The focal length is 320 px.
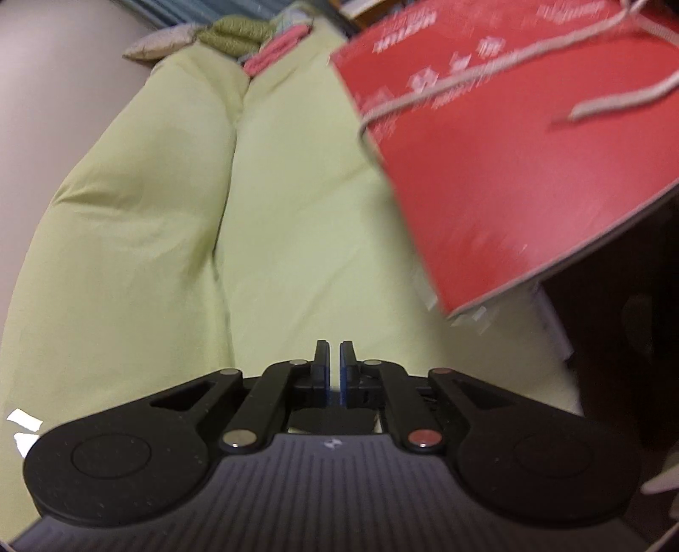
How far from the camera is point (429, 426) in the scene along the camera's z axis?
0.201 ft

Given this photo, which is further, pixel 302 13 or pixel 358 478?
pixel 302 13

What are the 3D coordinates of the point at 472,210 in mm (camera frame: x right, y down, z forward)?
(81, -35, 168)

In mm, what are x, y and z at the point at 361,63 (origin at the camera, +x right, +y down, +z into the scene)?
(34, -241, 311)

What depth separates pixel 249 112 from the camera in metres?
1.236

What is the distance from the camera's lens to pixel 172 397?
0.073m

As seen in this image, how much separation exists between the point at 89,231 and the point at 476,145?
0.700 m

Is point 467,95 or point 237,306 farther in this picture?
point 237,306

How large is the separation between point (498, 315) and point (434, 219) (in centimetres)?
22.8

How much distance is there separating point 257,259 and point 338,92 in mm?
550

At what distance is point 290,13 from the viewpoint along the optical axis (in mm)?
1478

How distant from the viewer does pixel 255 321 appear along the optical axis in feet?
2.080

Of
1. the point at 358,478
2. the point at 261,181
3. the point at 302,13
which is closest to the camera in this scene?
the point at 358,478

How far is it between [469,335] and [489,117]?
10.36 inches

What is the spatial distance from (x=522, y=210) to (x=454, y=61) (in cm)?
16.9

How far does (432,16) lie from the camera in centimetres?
27.6

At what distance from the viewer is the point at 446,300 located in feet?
0.528

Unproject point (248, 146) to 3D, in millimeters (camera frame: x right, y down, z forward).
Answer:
(-300, -447, 1049)

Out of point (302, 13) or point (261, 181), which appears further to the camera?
point (302, 13)

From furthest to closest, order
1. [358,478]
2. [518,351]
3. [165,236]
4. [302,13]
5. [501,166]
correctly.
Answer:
[302,13] > [165,236] > [518,351] > [501,166] > [358,478]

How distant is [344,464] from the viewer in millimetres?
53

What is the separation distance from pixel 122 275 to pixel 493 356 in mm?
664

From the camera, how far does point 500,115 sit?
0.176m
